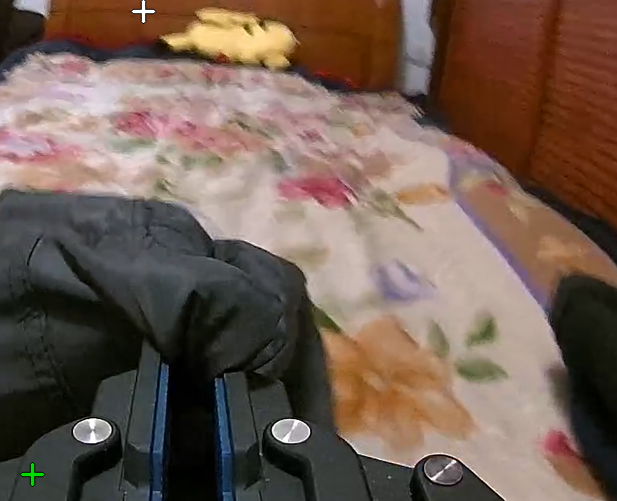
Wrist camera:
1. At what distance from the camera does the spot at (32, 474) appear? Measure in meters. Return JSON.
{"estimate_m": 0.06}
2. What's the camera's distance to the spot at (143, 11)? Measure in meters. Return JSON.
{"estimate_m": 1.73}
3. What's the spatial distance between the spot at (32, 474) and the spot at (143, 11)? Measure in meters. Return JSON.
{"estimate_m": 2.00}
